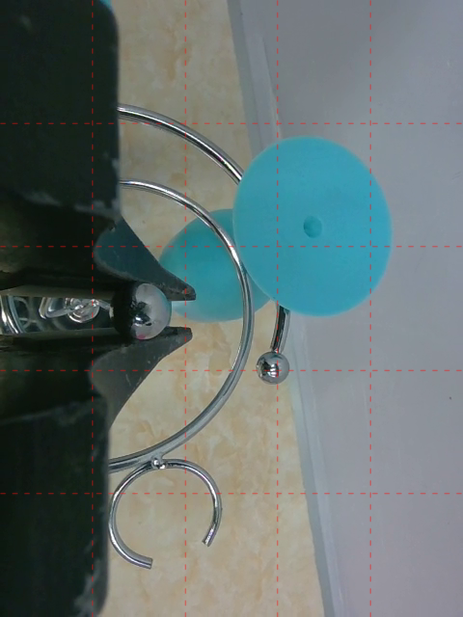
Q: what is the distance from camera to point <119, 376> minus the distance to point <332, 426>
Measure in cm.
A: -36.1
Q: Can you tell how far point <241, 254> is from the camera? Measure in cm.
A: 14.3
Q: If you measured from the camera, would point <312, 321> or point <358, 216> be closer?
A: point <358, 216>
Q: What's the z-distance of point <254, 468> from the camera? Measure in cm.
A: 43.6
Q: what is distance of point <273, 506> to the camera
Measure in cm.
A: 44.6
